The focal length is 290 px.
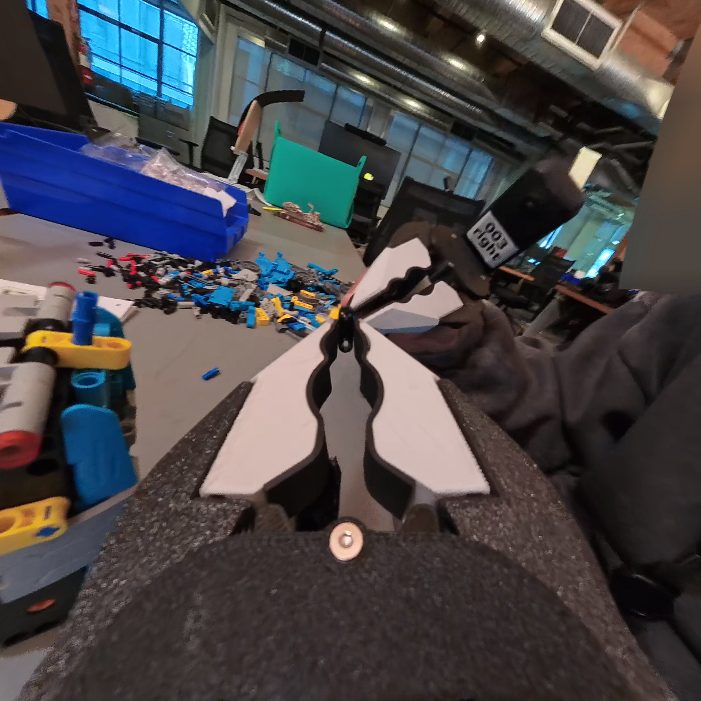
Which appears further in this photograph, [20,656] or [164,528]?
[20,656]

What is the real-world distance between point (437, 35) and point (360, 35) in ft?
3.55

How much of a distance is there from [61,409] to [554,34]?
4.32m

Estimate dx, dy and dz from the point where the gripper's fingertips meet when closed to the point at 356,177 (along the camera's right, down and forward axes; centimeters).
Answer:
(2.6, -78.8, 121.5)

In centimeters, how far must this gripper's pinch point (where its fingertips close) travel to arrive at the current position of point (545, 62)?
457.6

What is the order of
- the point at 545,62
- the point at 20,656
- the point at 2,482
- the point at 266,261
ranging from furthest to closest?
the point at 545,62 > the point at 266,261 > the point at 20,656 > the point at 2,482

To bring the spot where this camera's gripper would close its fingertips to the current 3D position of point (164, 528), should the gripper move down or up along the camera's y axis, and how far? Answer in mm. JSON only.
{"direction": "down", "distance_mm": 49}

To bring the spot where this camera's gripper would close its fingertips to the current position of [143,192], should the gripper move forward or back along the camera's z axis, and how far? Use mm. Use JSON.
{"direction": "forward", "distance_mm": 254}

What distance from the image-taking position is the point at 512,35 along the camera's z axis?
286.0cm

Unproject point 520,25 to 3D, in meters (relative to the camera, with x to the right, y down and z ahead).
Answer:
(1.571, -3.002, 2.719)

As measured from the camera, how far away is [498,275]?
3.43 m

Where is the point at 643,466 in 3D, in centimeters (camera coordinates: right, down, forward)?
(25.2, 9.9, 25.3)

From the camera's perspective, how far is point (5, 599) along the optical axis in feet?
0.27

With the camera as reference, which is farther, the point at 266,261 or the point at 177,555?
the point at 266,261

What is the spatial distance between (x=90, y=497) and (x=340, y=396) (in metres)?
0.22

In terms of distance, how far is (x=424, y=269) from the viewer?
0.21 metres

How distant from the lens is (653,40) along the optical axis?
3.08 meters

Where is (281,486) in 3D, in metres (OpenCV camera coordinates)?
(-0.015, 0.030, 0.065)

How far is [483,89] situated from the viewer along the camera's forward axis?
449.4cm

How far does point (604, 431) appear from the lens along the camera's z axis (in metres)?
0.31

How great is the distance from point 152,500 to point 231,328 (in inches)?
11.71

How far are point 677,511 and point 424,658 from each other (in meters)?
0.31

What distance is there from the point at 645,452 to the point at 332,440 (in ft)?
0.89

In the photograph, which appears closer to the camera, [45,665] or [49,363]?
[45,665]

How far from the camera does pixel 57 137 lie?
0.46 metres

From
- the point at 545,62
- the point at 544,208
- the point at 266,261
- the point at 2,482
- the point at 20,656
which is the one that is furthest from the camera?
the point at 545,62

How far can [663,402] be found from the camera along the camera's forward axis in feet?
0.84
